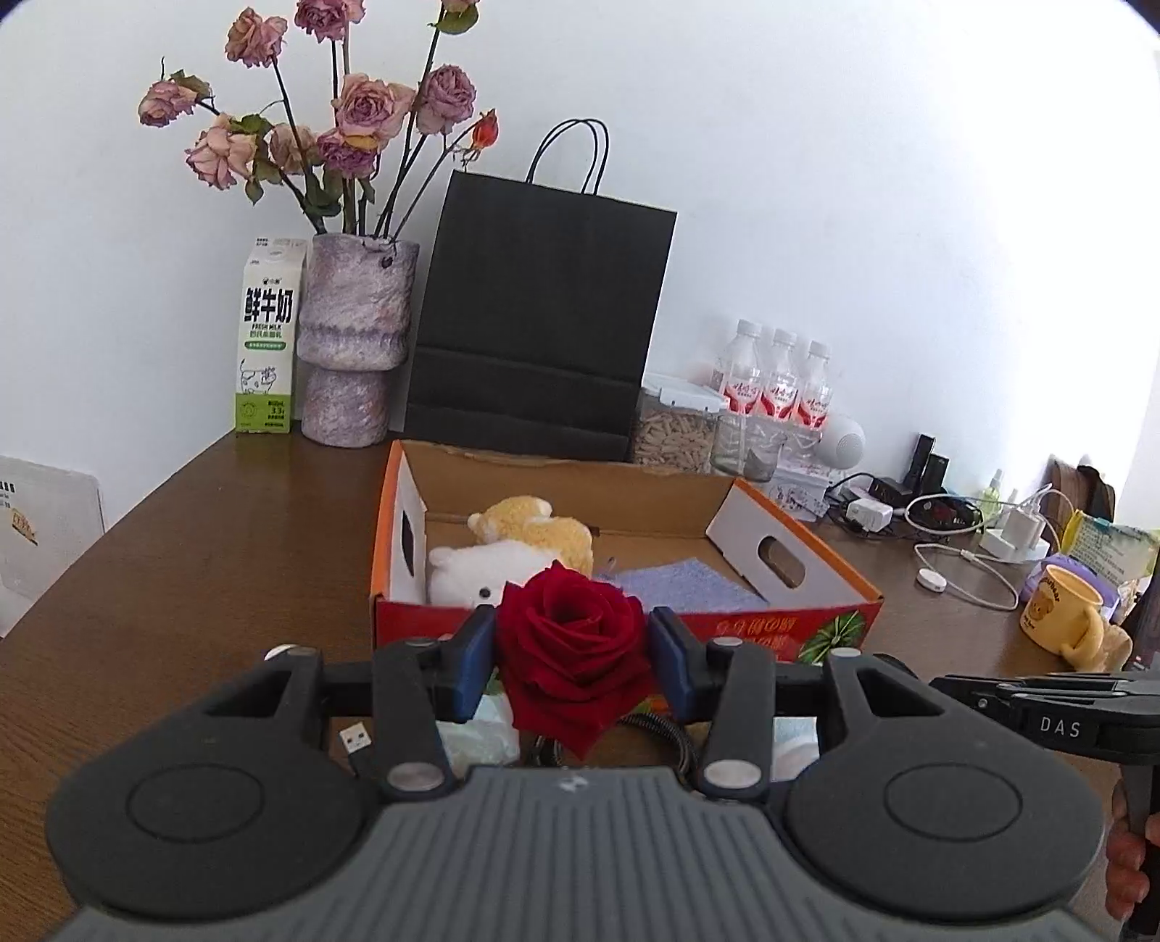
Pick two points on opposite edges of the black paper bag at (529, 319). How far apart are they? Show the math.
Physical span: about 24.8 cm
Edges: (425, 299), (648, 342)
Span in the image = sqrt((648 - 425)^2 + (342 - 299)^2) = 227 px
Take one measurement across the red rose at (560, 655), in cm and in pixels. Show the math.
Physical span: about 4.3 cm
Edges: (496, 626), (646, 694)
Span in the image = sqrt((646 - 496)^2 + (694 - 626)^2) = 165 px
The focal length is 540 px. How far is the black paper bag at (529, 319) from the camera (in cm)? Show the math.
Depth = focal length * physical span / span in the image = 540 * 24.8 / 227 = 59.0 cm
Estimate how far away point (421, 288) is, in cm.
60.7
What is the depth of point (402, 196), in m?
0.577
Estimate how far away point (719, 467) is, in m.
0.642
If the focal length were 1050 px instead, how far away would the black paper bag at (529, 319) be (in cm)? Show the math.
Depth = focal length * physical span / span in the image = 1050 * 24.8 / 227 = 114.7 cm
